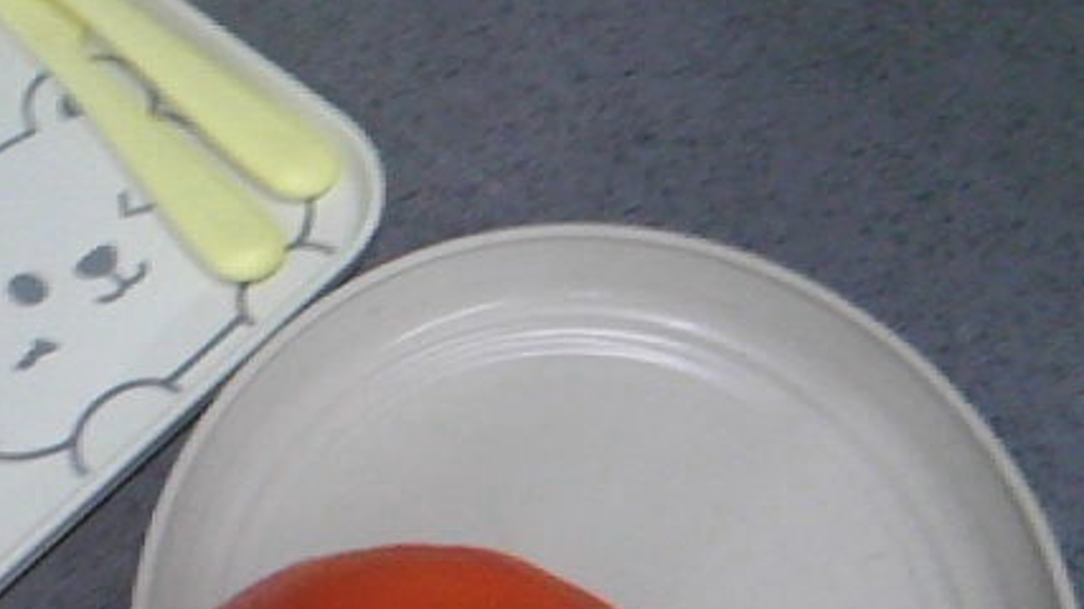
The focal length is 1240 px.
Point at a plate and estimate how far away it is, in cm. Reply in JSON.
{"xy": [651, 412], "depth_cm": 30.5}
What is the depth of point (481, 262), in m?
0.301
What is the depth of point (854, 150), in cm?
35.6
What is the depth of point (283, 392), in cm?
28.6
